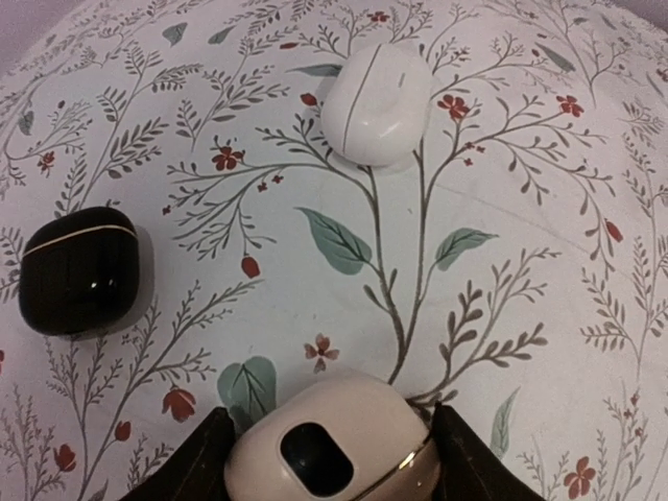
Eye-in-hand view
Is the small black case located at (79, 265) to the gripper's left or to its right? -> Left.
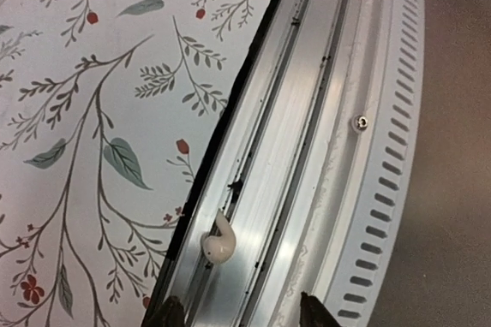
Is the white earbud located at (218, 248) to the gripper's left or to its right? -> Left.
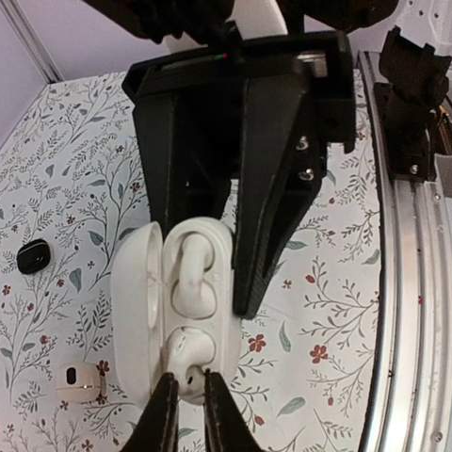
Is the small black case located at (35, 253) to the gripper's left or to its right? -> Left.
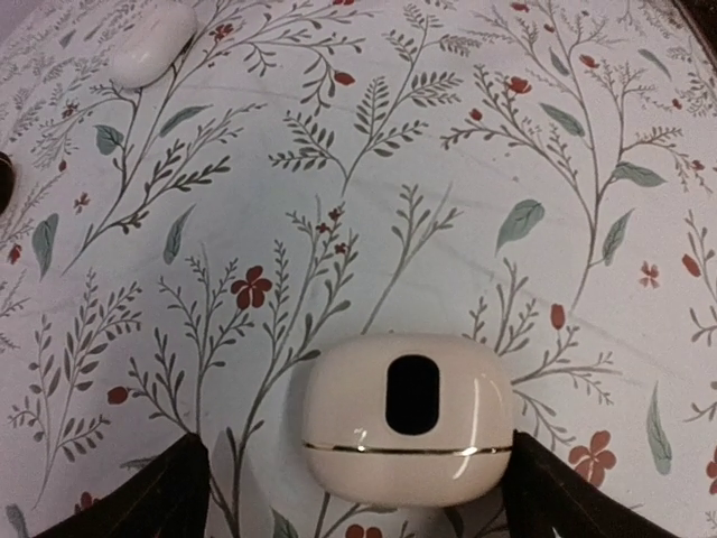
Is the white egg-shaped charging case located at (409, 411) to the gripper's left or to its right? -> Right.
